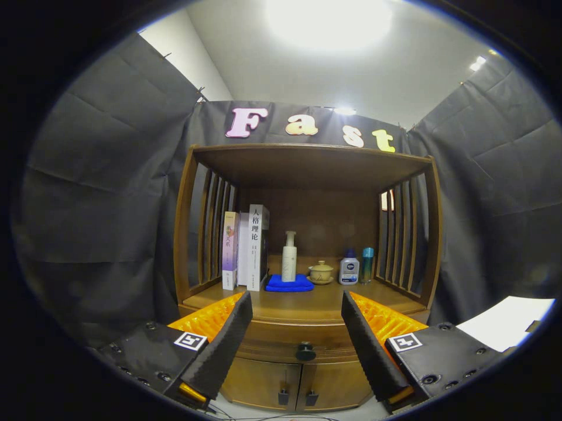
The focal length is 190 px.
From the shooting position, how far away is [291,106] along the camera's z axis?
1.234m

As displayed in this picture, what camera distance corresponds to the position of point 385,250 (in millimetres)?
590

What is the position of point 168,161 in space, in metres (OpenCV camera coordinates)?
(-0.702, -0.352, 1.001)

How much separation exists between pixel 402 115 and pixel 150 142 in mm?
1960

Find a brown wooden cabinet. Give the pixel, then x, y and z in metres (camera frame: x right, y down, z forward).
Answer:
(307, 316), at (0.045, 0.234, 0.316)

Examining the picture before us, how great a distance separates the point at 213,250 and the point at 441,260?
1129mm

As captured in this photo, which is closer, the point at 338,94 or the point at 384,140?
the point at 384,140

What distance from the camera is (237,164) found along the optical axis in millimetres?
465

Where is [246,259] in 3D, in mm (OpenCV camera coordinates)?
(-97, 153, 508)

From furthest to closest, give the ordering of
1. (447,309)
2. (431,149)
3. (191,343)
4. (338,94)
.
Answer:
(338,94), (431,149), (447,309), (191,343)

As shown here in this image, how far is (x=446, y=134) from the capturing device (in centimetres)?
84.9

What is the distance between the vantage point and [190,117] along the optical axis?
1.157 meters

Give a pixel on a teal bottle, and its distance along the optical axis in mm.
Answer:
(367, 264), 542 mm

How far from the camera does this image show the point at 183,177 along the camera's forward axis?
372mm

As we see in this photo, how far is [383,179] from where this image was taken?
49.6cm

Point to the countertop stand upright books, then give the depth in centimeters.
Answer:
(244,251), 51.3 centimeters

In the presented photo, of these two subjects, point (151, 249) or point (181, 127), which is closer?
point (151, 249)

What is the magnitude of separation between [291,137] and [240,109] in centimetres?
50.6

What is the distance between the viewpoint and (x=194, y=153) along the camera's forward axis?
394 mm

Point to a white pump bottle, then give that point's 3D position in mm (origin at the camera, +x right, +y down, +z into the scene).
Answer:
(290,258), at (25, 162, 554)

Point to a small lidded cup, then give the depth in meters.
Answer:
[321, 272], 0.548 meters

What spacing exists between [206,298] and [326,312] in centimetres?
26.8

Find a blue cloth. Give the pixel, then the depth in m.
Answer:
(298, 285), 0.484 m
